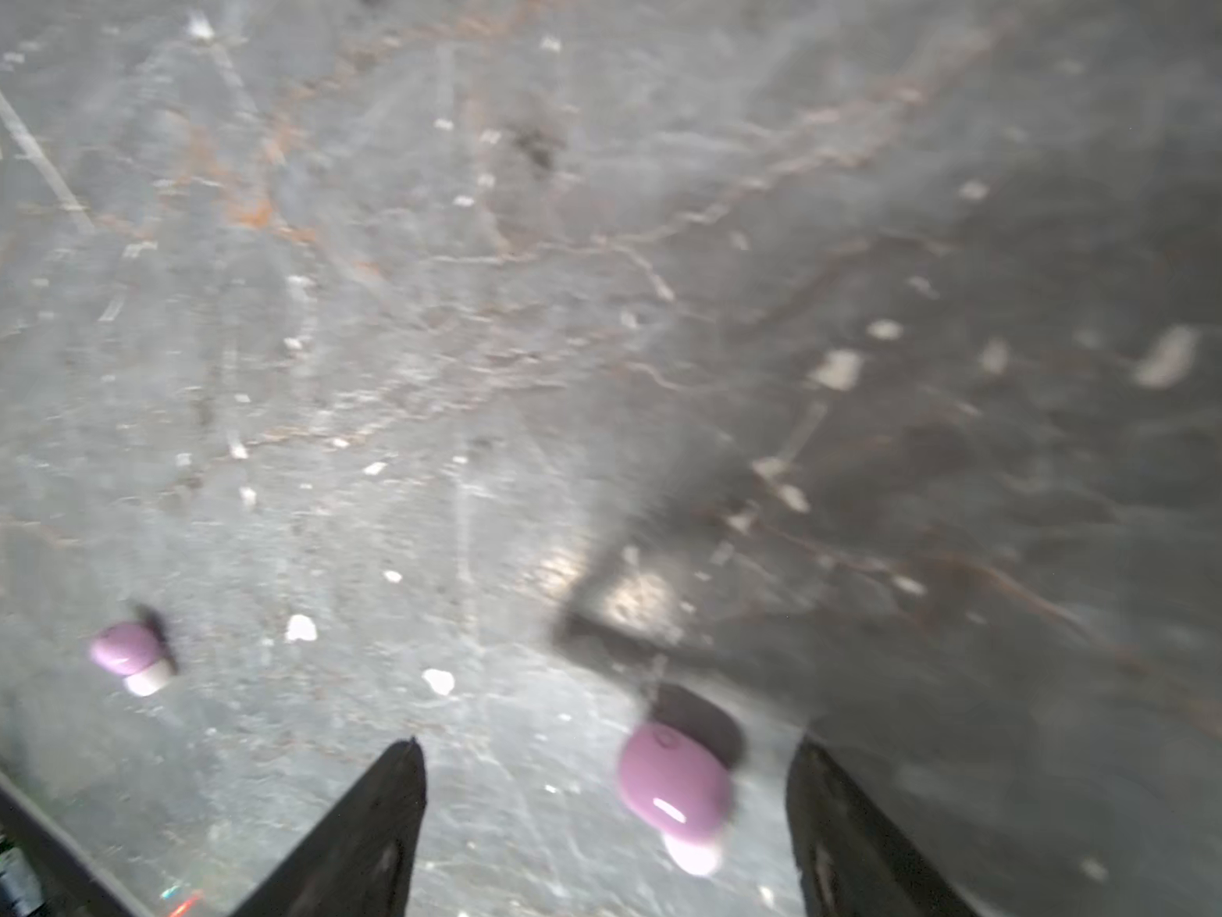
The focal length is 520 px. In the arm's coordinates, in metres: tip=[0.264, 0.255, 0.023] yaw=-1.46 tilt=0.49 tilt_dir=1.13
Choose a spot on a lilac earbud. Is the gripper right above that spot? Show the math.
Lilac earbud: pixel (127, 649)
Going straight down, the gripper lands at: (647, 718)
Error right in the image ≈ -0.188 m
Error up in the image ≈ -0.026 m, after correcting for the viewing angle (in raw pixels, the point is above the landing spot)
Image right, in the arm's axes = (cos(yaw), sin(yaw)) = (cos(-1.46), sin(-1.46)) = (0.111, -0.994)
Image up, in the arm's axes = (-sin(yaw), cos(yaw)) = (0.994, 0.111)
Move = error right × image right + error up × image up = -0.188 × (0.111, -0.994) + (-0.026) × (0.994, 0.111) = (-0.047, 0.184) m
Target = tip + move = (0.264, 0.255) + (-0.047, 0.184) = (0.217, 0.439) m
Distance to move = √((-0.047)² + 0.184²) = 0.190 m
Lined up (within 0.02 m)? 0.190 ≥ 0.02, so no
